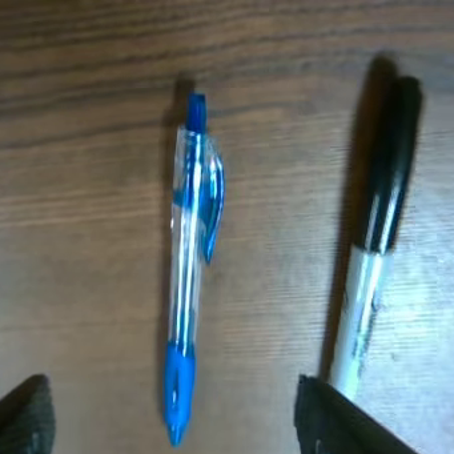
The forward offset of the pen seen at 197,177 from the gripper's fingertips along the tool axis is 5.6 cm.
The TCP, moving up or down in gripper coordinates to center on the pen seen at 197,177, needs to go 3.3 cm up.
